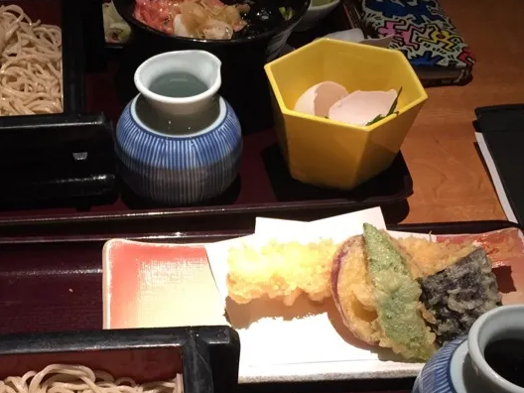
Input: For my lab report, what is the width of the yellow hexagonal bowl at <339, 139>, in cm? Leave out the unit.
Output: 10.0
